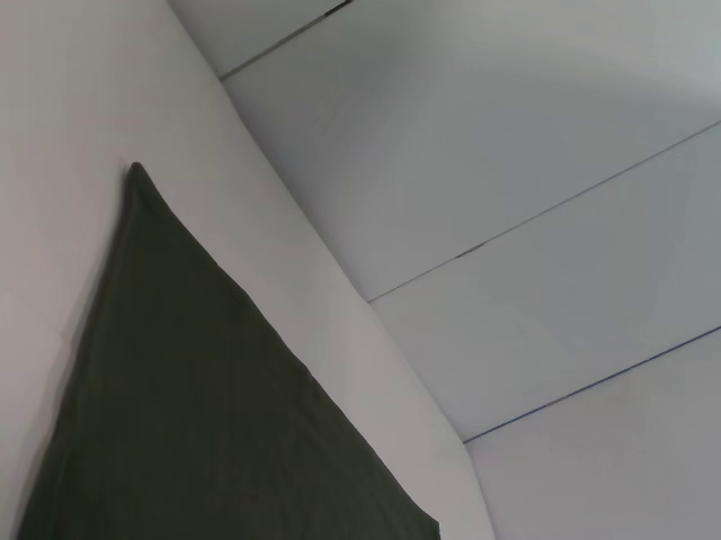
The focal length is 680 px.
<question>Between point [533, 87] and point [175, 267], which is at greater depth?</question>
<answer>point [533, 87]</answer>
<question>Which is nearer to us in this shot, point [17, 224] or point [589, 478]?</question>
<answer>point [17, 224]</answer>
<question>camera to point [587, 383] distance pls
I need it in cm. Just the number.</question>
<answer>117.9</answer>
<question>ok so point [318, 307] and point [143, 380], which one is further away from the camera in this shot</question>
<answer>point [318, 307]</answer>
